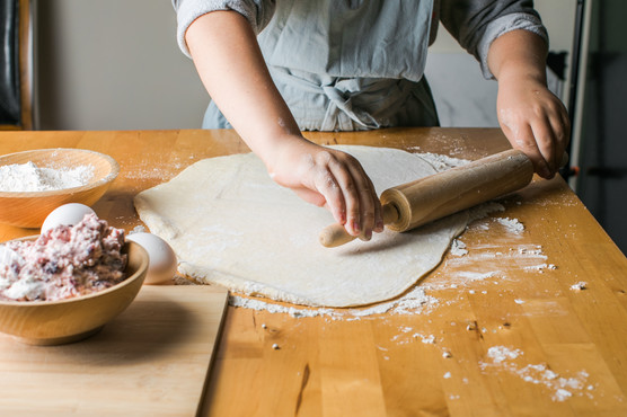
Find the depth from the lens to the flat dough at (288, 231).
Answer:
1.170 m
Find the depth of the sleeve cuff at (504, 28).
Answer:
1.466 m
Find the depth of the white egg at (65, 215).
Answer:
1.066 m
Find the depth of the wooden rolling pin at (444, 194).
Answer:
1.176 m
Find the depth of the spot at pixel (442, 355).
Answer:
0.944 m
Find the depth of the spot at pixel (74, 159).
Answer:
1.219 m
